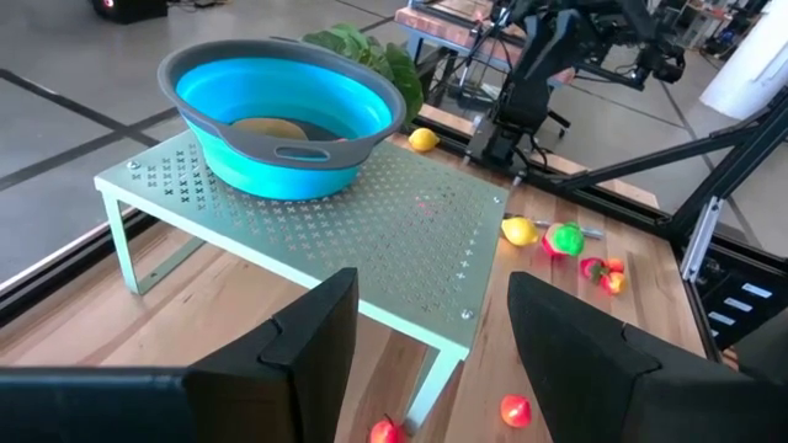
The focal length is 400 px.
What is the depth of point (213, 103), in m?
0.371
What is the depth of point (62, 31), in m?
2.573
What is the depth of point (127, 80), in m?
2.316
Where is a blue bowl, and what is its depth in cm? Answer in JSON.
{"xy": [230, 80], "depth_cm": 38.2}
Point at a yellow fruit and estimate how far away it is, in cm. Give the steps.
Pixel: (521, 233)
Edge pixels: (516, 216), (523, 245)
Apparent size = sqrt((523 - 516)^2 + (245 - 216)^2) = 30 px
True size: about 4.5 cm
Distance from the camera = focal length * true size / apparent size = 400 * 4.5 / 30 = 60.0 cm
